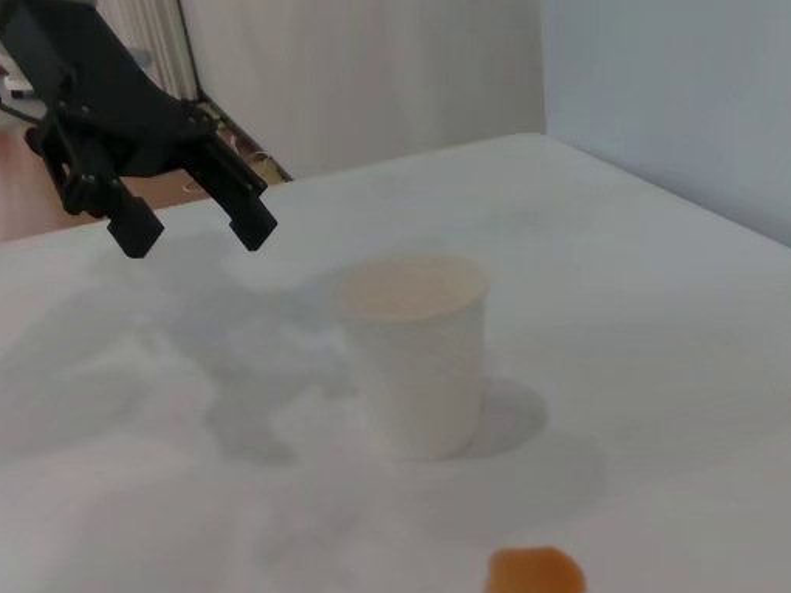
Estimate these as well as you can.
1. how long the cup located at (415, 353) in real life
It comes to about 97 millimeters.
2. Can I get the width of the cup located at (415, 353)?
I'd put it at 61 millimeters.
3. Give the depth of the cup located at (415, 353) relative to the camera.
Around 404 millimeters.
